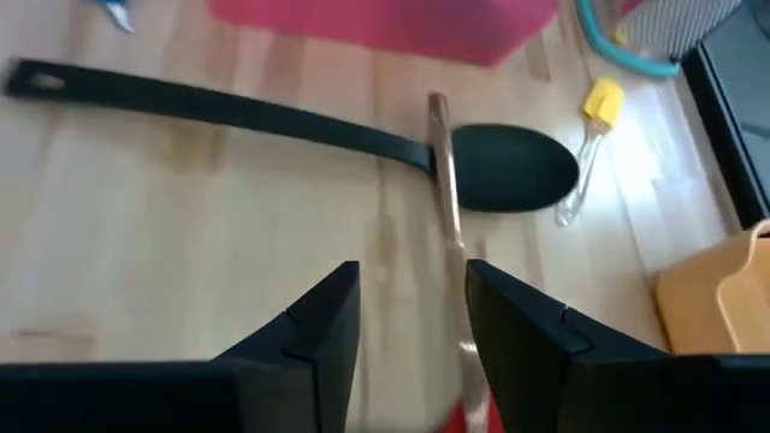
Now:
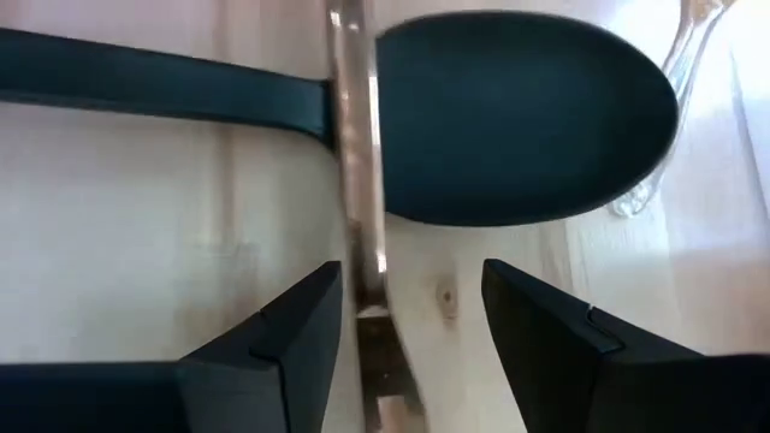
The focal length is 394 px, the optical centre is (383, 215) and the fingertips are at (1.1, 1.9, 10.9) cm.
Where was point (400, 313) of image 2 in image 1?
[462, 253]
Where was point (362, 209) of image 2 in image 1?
[448, 200]
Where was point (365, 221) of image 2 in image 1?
[449, 205]
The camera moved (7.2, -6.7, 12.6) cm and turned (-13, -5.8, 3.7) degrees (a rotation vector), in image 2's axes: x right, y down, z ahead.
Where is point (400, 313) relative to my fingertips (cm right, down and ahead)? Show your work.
Match in image 1: (462, 253)
Lens distortion: small
Without the rotation = (462, 253) rotated by (13, 5.8, -3.7) degrees = (505, 156)
Disparity in y = 156 − 313 = -157 px
Pixels from centre = 156 − 215 = -59 px
Depth = (focal length × move down − pixels from centre × move ahead) / disparity = (394 × (-6.7) − (-59) × 12.6) / (-157) = (-2639.8 − (-743.4)) / (-157) = -1896.4 / (-157) = 12.1 cm
Right of the camera = (x − centre x) × depth / focal length = (400 − 383) × 12.1 / 394 = 0.5 cm
Down from the camera = (y − centre y) × depth / focal length = (313 − 215) × 12.1 / 394 = 3.0 cm
Offset = (right, down, depth) − fingertips = (0.5, 3.0, 12.1) − (1.1, 1.9, 10.9) = (-0.6, 1.1, 1.2) cm
Between the fingers? maybe
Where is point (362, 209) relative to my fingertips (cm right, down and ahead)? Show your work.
Match in image 1: (448, 200)
Lens distortion: small
Without the rotation = (448, 200) rotated by (13, 5.8, -3.7) degrees = (489, 101)
Disparity in x = 489 − 362 = 127 px
Pixels from centre = 489 − 383 = 106 px
Depth = (focal length × move right − pixels from centre × move ahead) / disparity = (394 × 7.2 − 106 × 12.6) / 127 = (2836.8 − 1335.6) / 127 = 1501.2 / 127 = 11.8 cm
Right of the camera = (x − centre x) × depth / focal length = (362 − 383) × 11.8 / 394 = -0.6 cm
Down from the camera = (y − centre y) × depth / focal length = (209 − 215) × 11.8 / 394 = -0.2 cm
Offset = (right, down, depth) − fingertips = (-0.6, -0.2, 11.8) − (1.1, 1.9, 10.9) = (-1.7, -2.1, 0.9) cm
Between the fingers? no
